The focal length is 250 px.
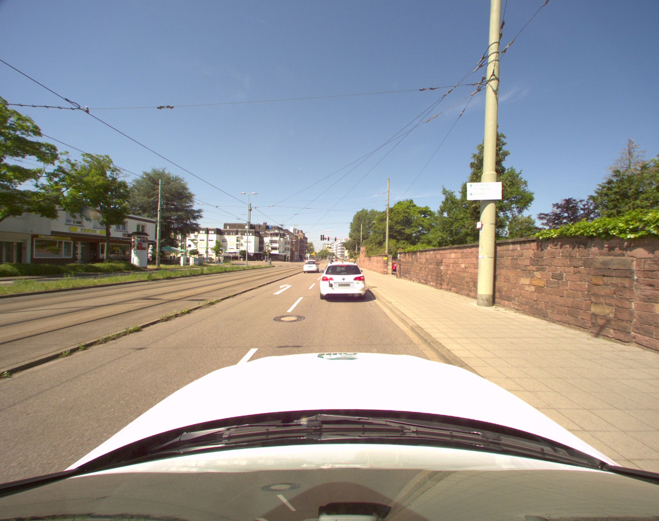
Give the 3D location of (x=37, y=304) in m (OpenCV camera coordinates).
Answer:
(-9.42, 1.42, 7.83)

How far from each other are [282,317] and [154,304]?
4.75 metres

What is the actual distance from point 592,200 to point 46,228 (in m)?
49.3

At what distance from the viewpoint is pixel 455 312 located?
6.52 m

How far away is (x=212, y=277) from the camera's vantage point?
19.3m

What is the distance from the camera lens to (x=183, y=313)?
7.15 metres

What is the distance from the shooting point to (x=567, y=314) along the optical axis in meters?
5.06

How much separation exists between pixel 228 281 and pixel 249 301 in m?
7.98

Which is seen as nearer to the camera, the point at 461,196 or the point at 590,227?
the point at 590,227

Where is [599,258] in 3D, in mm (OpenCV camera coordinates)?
(4925, -5, 4578)

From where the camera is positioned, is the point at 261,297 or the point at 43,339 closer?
the point at 43,339

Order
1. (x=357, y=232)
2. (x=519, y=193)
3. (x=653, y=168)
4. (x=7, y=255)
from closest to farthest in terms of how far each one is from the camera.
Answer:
(x=653, y=168) < (x=7, y=255) < (x=519, y=193) < (x=357, y=232)

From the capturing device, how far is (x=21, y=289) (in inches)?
361

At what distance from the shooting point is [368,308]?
7660 mm

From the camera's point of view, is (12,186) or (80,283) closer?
(80,283)

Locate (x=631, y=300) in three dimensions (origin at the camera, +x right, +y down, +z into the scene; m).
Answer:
(4.95, 0.68, 4.11)

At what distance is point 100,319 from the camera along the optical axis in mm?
6262

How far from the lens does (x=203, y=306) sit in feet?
26.8

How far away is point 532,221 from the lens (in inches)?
1927

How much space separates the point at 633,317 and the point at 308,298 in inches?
331

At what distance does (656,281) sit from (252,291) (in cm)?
1264

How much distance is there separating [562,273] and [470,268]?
2.89m

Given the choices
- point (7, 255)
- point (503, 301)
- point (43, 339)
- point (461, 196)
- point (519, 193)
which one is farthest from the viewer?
point (519, 193)
